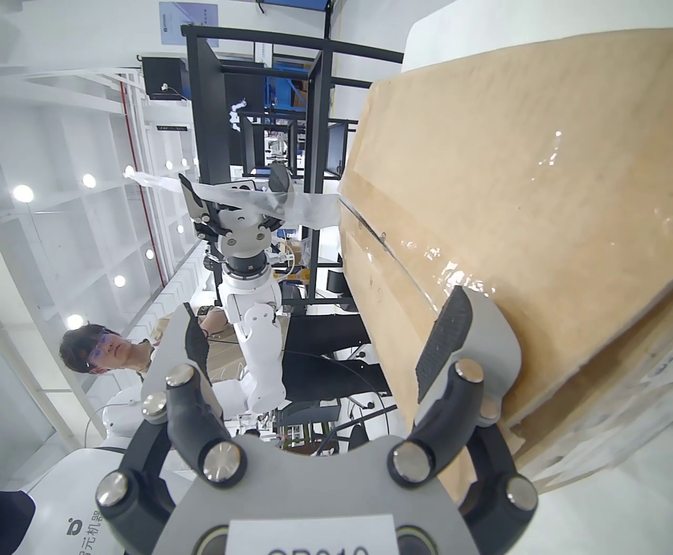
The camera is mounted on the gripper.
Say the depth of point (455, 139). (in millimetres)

~120 mm

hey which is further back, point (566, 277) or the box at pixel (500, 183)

The box at pixel (500, 183)

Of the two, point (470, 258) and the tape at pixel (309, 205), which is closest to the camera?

Point (470, 258)

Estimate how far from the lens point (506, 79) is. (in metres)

~0.100 m

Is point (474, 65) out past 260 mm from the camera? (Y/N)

N

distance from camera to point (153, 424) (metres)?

~0.073 m

